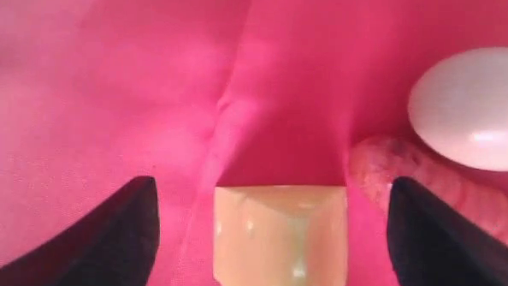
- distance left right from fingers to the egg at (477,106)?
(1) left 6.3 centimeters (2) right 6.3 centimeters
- 2
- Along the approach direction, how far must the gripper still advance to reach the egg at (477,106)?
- 2.1 centimeters.
